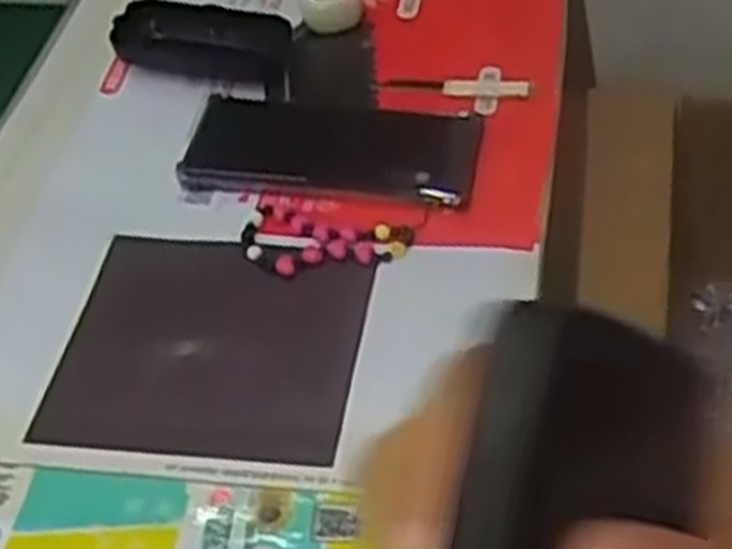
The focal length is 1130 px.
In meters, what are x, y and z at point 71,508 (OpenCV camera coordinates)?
(-0.130, 0.104, 0.508)

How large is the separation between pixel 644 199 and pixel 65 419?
1.694 ft

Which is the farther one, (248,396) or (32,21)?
(32,21)

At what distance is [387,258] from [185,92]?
0.189 meters

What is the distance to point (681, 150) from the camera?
0.846 m

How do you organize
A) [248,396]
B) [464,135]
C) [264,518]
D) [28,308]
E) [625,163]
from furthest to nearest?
1. [625,163]
2. [464,135]
3. [28,308]
4. [248,396]
5. [264,518]

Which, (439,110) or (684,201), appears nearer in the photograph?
(439,110)

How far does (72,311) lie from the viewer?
59.9 cm

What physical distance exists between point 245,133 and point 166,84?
0.071 meters

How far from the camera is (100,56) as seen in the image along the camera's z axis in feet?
2.362

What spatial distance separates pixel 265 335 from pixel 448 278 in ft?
0.344

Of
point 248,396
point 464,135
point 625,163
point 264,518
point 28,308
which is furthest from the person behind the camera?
point 625,163

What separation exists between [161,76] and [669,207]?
412 millimetres

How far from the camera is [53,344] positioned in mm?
575

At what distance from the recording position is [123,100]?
2.383ft

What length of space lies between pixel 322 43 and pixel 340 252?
0.609ft

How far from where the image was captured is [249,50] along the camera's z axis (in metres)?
0.720

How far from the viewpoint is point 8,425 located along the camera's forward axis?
1.772 feet

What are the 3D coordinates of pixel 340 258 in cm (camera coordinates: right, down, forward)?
(-1.3, -0.8, 60.1)

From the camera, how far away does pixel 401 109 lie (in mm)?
675

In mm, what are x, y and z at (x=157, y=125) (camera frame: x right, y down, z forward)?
(-126, -90, 701)

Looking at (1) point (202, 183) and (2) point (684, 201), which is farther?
(2) point (684, 201)

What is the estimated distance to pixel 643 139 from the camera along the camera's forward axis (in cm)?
84.1
